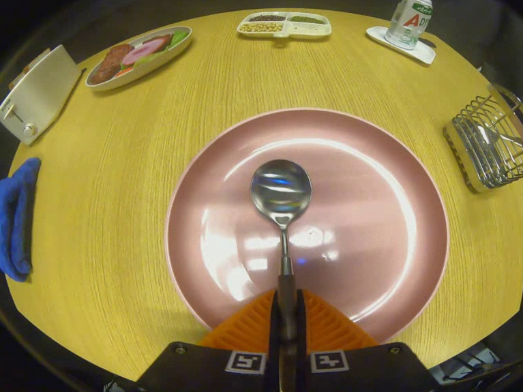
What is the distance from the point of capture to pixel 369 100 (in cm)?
20.9

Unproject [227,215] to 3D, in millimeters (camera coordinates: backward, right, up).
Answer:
(-157, -24, -16)

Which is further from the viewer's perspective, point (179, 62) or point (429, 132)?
point (179, 62)

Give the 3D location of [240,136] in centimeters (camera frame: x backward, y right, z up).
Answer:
(-16.4, -1.6, 5.1)

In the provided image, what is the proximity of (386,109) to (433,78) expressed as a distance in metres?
0.18

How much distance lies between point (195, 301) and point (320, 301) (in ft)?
0.26

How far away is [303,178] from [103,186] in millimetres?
201

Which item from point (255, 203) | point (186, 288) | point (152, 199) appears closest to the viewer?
point (186, 288)

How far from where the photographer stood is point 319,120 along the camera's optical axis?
166 mm

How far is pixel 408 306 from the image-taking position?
4.50 inches

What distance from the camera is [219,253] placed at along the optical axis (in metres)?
0.15

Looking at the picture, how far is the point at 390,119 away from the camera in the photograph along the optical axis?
0.20 meters

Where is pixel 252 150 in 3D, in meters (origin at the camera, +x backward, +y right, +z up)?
(-0.169, -0.007, 0.040)

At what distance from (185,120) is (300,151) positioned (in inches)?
4.92

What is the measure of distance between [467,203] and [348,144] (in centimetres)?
14.7

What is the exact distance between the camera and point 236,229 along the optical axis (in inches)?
6.08

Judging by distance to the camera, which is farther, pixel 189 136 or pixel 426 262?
pixel 189 136

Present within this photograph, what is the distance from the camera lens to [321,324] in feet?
0.30

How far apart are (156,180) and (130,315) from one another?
0.14 meters

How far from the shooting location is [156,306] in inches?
5.70

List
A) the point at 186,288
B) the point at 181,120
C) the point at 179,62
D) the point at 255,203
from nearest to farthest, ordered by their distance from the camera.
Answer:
the point at 186,288, the point at 255,203, the point at 181,120, the point at 179,62

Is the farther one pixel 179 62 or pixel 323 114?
pixel 179 62

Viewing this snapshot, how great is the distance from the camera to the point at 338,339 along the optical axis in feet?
0.25
